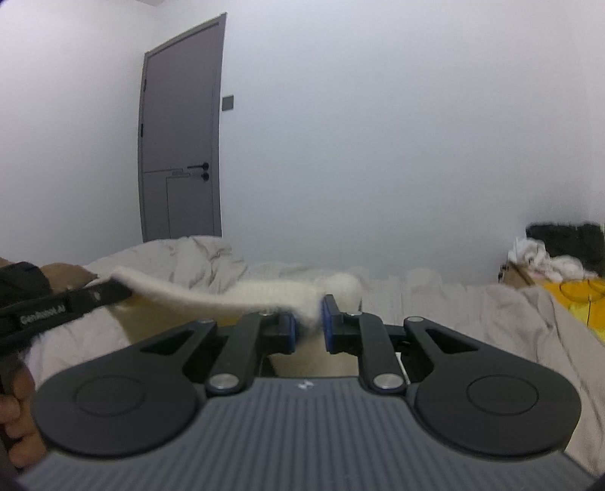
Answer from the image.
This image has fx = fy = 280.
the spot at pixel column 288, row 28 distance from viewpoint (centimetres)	123
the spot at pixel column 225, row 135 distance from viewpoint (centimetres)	157
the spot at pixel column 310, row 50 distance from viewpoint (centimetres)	122
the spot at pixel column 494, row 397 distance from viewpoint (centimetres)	5
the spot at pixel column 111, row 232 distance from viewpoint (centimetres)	191
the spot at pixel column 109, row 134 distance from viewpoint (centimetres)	173
